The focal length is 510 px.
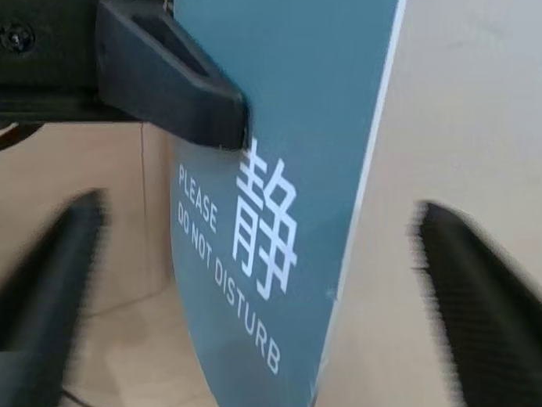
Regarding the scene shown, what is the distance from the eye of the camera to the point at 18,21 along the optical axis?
0.141 meters

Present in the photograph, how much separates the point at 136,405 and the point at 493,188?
0.811m

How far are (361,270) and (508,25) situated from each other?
256 millimetres

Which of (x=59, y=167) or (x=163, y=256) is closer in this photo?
(x=59, y=167)

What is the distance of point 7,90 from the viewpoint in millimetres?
150

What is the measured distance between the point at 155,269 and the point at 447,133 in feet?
2.709

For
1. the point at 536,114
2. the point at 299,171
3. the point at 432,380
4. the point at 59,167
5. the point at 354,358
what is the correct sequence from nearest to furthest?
the point at 299,171 < the point at 536,114 < the point at 432,380 < the point at 354,358 < the point at 59,167

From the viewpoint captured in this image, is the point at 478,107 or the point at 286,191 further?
the point at 478,107

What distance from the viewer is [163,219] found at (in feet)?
3.255

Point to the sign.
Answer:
(292,70)

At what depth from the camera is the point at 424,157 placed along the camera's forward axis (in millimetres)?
385

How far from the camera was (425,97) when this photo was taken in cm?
36.8

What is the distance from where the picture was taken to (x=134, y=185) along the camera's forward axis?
34.99 inches

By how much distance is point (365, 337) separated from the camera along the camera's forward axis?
0.521 meters

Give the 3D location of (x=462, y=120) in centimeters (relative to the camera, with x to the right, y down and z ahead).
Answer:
(12.3, -5.3, 34.7)

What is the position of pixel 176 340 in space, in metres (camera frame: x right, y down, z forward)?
(-0.199, 0.286, 1.013)

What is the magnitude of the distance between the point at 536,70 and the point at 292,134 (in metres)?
0.253

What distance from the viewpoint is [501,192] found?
337mm
